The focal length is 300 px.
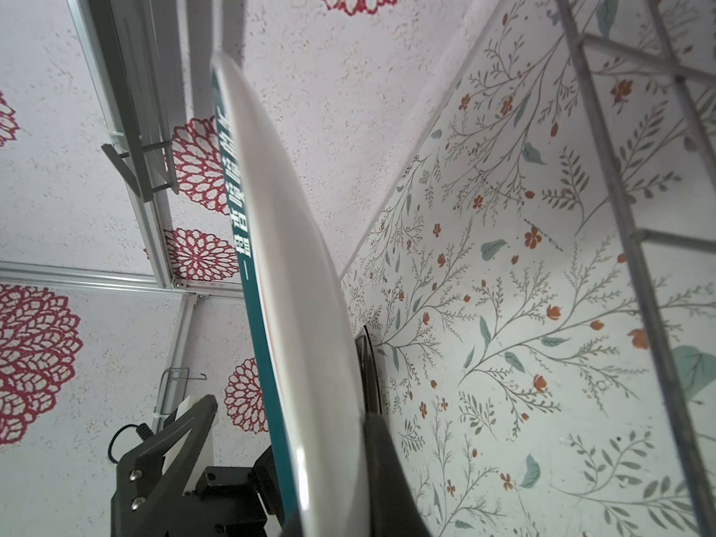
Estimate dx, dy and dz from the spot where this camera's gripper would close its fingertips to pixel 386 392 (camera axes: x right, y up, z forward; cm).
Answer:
(4.6, -13.3, 37.9)

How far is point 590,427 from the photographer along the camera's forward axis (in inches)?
7.97

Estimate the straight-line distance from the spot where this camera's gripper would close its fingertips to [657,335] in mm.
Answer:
191

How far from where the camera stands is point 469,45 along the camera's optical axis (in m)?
0.39

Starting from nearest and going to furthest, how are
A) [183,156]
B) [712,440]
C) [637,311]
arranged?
[712,440] < [637,311] < [183,156]

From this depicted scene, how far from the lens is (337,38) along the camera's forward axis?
376 millimetres

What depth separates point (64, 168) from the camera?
1.583 feet

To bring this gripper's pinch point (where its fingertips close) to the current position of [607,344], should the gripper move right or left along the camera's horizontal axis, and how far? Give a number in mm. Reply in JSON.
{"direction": "right", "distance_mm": 163}

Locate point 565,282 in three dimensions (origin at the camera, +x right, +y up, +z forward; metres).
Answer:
(0.156, -0.009, 0.226)

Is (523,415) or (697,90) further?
(523,415)

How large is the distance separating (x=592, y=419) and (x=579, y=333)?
2.07 inches

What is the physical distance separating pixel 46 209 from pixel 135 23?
489 millimetres

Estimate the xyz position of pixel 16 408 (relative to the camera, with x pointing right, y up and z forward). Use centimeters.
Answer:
(-65.9, -25.2, 58.1)

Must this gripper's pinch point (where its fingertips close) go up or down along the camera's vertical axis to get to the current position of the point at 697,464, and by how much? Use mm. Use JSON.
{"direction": "down", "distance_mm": 44}

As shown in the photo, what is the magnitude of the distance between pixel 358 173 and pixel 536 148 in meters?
0.34

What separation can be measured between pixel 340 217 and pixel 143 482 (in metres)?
0.51

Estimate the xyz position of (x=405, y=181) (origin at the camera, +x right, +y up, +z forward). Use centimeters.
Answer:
(7.7, 13.2, 48.4)

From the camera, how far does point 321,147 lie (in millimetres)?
503

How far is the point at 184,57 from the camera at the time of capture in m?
0.38

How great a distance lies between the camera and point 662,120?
0.589 feet

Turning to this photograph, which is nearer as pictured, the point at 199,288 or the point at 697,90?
the point at 697,90

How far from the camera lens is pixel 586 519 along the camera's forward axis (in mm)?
199

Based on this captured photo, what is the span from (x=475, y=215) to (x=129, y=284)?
801 mm

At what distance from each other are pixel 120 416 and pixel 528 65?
34.51 inches

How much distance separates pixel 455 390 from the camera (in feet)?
1.07

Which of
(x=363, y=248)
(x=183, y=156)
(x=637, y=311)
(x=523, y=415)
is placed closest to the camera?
(x=637, y=311)

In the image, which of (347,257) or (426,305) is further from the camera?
(347,257)
